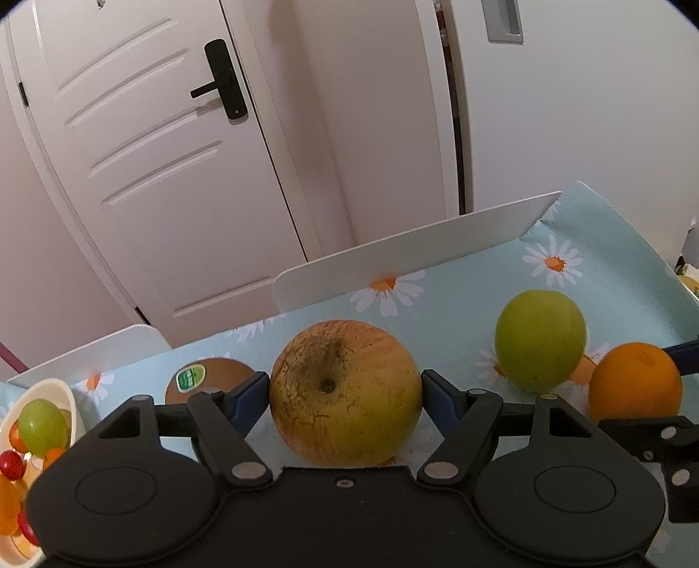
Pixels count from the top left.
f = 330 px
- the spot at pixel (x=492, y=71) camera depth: 22 cm.
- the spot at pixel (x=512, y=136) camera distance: 27 cm.
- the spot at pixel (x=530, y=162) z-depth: 30 cm.
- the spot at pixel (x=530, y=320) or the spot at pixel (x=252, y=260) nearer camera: The spot at pixel (x=530, y=320).
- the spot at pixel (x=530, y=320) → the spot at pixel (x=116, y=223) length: 125 cm.
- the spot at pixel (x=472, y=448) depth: 7 cm.
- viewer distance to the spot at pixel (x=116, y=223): 94 cm.
